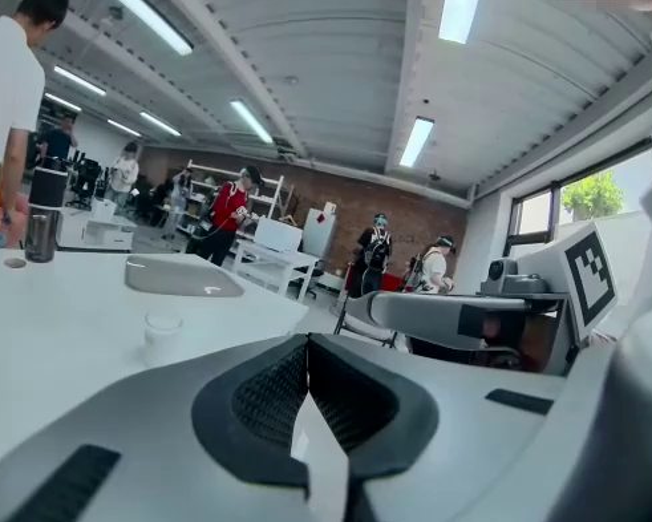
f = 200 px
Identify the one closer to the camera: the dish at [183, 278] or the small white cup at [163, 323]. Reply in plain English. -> Between the dish at [183, 278] and the small white cup at [163, 323], the one more in the foreground is the small white cup.
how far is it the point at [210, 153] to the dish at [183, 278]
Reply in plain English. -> The point at [210, 153] and the dish at [183, 278] are 5.76 metres apart.
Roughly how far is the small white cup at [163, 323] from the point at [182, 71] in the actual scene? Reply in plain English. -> The estimated distance from the point at [182, 71] to the small white cup at [163, 323] is 4.02 metres.
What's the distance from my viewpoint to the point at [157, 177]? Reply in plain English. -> Seen from the camera, the point at [157, 177] lies at a depth of 4.56 metres.
